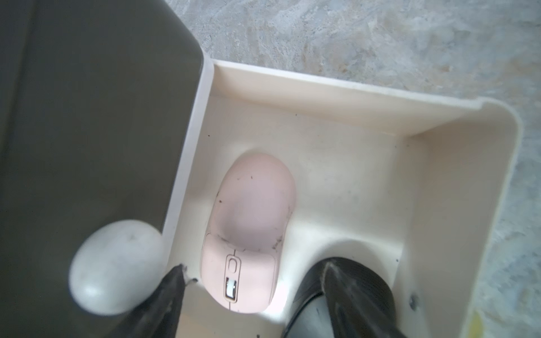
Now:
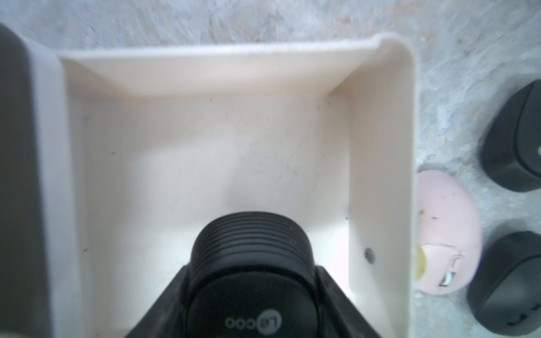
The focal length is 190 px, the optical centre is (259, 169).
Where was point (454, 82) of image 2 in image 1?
out of view
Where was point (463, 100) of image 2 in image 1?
out of view
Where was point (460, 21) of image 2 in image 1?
out of view
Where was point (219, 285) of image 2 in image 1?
moved
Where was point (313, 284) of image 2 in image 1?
on the gripper
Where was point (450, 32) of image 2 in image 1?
out of view
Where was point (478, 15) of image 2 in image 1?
out of view
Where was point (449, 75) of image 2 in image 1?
out of view
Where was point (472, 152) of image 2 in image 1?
out of view
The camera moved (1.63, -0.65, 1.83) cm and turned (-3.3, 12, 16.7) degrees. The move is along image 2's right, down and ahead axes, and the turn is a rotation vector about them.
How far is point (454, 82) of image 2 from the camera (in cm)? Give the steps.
In image 1: out of view, so can't triangulate
Depth by eye ≈ 18.9 cm
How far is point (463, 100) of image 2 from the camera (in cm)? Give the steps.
In image 1: out of view, so can't triangulate
Depth by eye ≈ 18.9 cm
